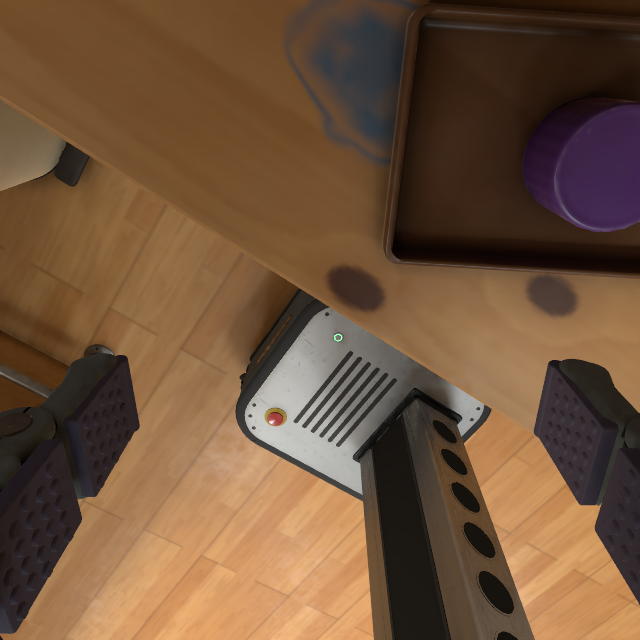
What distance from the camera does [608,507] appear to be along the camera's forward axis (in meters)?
0.105

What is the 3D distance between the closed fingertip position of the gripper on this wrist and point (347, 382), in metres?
0.943

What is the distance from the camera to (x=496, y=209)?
28.1cm

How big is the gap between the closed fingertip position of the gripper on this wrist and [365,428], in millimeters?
1011

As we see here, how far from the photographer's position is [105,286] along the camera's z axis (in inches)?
49.58

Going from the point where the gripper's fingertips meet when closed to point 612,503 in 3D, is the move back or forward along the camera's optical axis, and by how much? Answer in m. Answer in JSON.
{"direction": "back", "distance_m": 0.035}

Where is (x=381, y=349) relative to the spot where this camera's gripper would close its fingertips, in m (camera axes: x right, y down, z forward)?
(0.118, 0.040, 0.901)

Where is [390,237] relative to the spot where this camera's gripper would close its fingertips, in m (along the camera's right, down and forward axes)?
(0.032, -0.062, 0.134)

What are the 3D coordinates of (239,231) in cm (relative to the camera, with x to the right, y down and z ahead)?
(-4.5, -4.9, 29.3)

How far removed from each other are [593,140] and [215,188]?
0.184 meters

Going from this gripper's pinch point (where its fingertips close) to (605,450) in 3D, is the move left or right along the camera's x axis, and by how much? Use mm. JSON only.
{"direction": "right", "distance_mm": 56}

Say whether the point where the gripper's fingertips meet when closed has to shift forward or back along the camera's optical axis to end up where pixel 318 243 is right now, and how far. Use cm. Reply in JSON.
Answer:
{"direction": "forward", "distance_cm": 15.6}

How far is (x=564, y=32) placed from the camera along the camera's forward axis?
0.803 ft

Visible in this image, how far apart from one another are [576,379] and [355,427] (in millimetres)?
1021

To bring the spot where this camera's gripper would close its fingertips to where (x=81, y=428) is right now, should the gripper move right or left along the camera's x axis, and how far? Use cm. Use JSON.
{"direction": "left", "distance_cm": 5.5}

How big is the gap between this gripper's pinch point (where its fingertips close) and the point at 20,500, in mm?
75

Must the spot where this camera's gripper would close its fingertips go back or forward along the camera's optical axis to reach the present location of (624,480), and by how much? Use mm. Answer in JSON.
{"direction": "back", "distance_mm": 39}

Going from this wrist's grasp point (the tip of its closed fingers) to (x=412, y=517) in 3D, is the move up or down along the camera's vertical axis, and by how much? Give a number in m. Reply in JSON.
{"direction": "down", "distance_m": 0.304}

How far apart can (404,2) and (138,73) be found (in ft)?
0.435

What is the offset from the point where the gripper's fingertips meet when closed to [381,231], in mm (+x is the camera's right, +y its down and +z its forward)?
(30, -68, 153)
